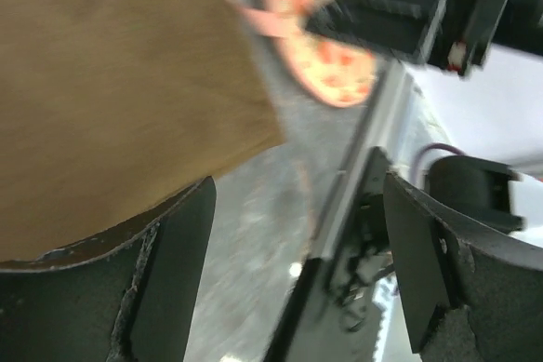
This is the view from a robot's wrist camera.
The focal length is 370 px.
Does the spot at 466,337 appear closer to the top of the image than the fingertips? No
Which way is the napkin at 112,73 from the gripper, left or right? Left
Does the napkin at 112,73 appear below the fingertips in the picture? No
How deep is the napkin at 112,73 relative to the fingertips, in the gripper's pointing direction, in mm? Approximately 104 millimetres
